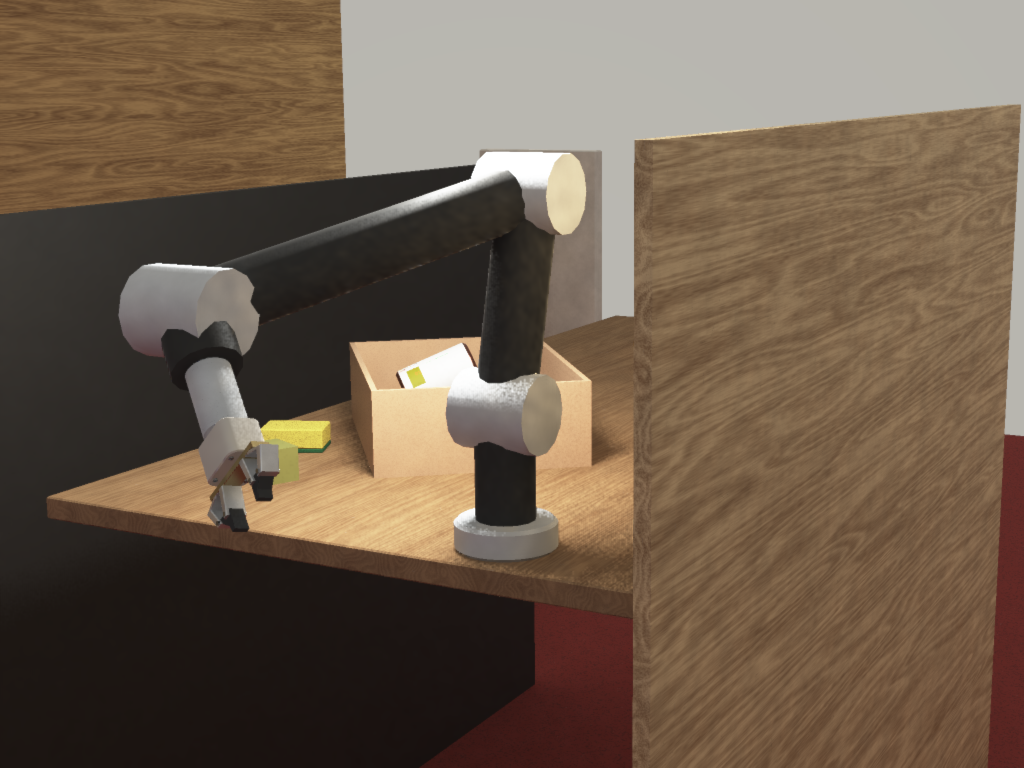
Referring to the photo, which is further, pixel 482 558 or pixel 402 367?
pixel 402 367

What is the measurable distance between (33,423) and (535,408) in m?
0.933

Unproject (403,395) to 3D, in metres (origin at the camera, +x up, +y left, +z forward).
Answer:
(-0.015, 0.145, 2.057)

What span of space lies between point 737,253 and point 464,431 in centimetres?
36.3

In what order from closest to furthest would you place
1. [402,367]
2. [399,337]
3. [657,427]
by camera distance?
[657,427] < [402,367] < [399,337]

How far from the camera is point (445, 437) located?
207.8 centimetres

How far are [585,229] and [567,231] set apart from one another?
100.89 inches

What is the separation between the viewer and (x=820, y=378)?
2.014m

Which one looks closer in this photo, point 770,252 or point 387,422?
point 770,252

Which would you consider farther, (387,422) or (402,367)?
(402,367)

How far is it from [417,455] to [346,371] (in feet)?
2.980

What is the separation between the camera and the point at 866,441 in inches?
87.77

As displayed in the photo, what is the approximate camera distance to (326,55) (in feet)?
24.669

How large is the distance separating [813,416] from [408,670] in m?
1.496

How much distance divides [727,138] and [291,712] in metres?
1.650

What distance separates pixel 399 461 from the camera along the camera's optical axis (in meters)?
2.073

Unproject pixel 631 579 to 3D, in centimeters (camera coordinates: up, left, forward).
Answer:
(-20.9, -12.7, 164.1)

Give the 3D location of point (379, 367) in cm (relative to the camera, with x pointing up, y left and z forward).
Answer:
(2.6, 21.0, 244.3)

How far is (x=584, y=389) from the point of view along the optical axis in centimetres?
210.0

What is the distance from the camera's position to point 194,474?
210.6 centimetres

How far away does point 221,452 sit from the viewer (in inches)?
54.27

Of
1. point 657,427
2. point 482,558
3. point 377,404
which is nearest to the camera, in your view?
point 657,427

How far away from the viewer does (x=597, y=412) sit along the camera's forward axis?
2465 mm
